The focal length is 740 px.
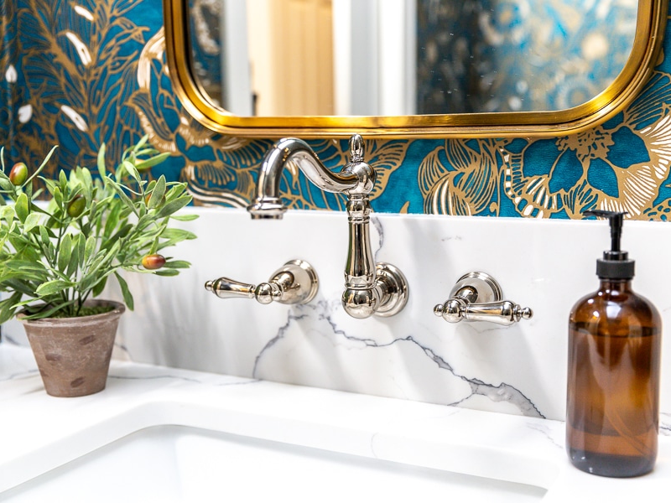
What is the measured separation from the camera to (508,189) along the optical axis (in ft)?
2.87

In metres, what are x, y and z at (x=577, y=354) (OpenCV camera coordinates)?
(0.23, 0.10, 0.71)

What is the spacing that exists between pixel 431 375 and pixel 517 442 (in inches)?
6.0

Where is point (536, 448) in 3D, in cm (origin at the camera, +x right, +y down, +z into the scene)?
(21, 21, 78)

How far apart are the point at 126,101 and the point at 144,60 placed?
7 centimetres

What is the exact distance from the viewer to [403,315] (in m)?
0.93

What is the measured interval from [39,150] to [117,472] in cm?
57

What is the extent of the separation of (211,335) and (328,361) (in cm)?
19

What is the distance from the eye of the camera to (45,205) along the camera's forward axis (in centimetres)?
118

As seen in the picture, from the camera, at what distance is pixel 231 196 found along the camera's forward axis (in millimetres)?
1053

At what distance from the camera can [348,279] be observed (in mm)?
842

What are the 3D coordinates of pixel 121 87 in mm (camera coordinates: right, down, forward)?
(-324, -248, 1113)

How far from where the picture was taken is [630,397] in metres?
0.69

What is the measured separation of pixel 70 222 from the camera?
37.8 inches

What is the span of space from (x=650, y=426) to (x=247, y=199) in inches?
23.4

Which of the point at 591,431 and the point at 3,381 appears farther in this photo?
the point at 3,381

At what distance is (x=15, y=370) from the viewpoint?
1106mm

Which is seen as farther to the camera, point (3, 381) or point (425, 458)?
point (3, 381)

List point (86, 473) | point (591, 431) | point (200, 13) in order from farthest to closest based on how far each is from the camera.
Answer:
point (200, 13), point (86, 473), point (591, 431)

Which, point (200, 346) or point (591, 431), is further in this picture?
point (200, 346)

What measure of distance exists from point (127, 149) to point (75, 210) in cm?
15

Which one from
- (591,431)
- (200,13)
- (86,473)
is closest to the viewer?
(591,431)

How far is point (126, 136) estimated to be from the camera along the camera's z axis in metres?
1.12
